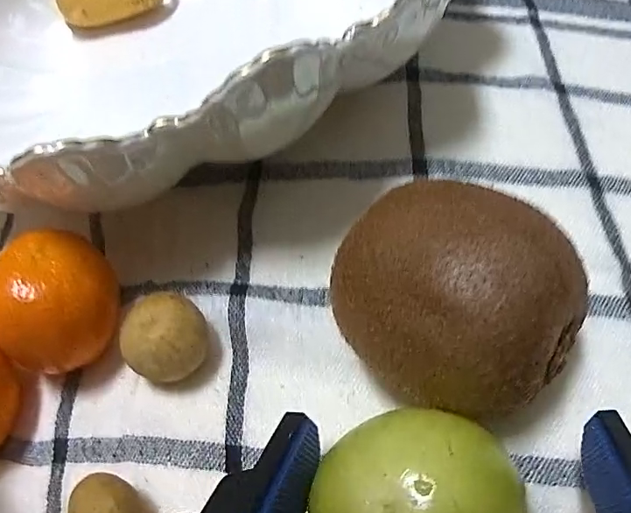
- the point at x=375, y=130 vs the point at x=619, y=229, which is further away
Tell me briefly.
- The point at x=375, y=130.
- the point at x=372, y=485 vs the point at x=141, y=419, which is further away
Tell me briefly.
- The point at x=141, y=419.
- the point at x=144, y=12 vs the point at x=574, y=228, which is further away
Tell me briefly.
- The point at x=144, y=12.
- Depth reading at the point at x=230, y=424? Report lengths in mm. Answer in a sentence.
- The depth is 147 millimeters.
